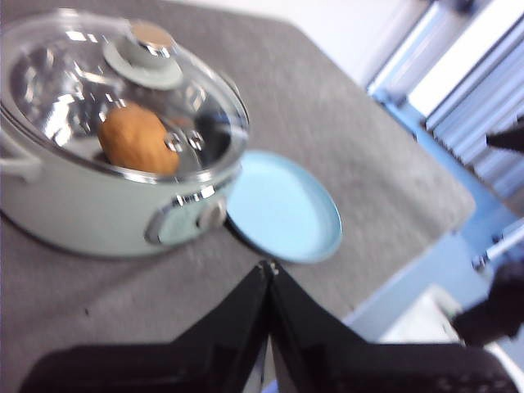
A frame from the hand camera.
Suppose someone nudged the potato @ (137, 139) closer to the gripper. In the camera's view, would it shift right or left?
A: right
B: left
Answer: A
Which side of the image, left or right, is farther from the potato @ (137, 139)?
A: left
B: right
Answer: B
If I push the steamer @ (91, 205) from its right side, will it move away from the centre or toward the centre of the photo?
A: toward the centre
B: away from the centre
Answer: B
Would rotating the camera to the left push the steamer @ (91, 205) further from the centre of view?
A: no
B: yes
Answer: A
